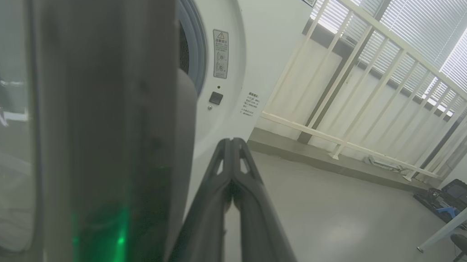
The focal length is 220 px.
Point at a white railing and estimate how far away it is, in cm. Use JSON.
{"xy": [462, 105], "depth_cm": 204.9}
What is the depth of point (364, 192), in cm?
162.6
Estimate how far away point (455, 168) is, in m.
2.295
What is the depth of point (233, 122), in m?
0.443
